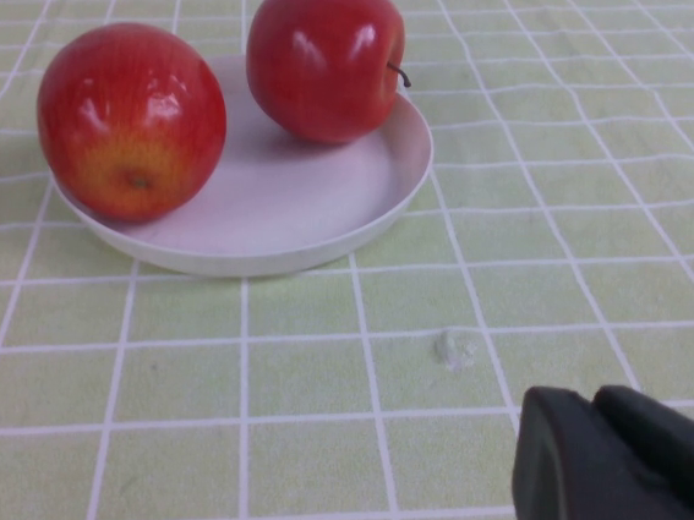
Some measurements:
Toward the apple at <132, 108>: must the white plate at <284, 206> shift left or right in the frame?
left
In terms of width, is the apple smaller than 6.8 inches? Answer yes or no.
yes
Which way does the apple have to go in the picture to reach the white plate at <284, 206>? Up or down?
down
